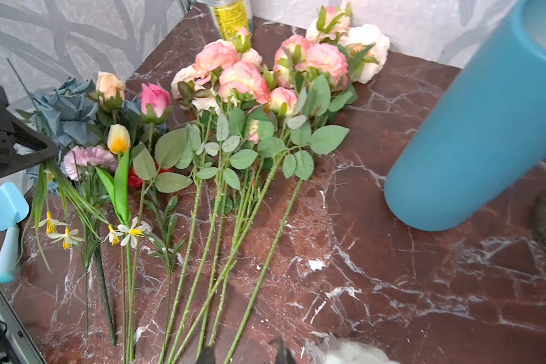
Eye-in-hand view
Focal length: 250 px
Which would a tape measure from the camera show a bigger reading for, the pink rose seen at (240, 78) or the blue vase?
The pink rose.

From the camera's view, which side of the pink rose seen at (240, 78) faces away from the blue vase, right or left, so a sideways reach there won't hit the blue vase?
Left.

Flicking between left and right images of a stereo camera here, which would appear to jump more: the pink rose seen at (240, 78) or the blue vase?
The blue vase.

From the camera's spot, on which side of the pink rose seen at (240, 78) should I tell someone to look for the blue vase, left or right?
Right.

